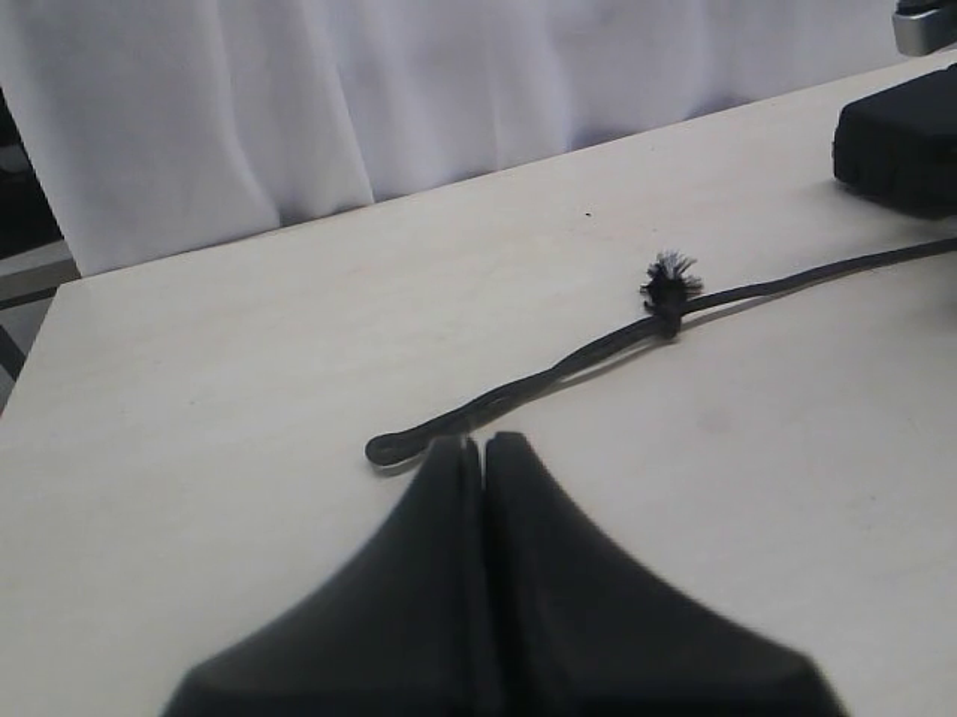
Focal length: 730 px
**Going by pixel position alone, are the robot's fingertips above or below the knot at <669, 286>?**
below

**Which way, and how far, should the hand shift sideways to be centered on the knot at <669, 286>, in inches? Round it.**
right: 5 in

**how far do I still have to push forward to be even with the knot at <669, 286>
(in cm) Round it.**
33 cm

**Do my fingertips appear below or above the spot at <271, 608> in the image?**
above

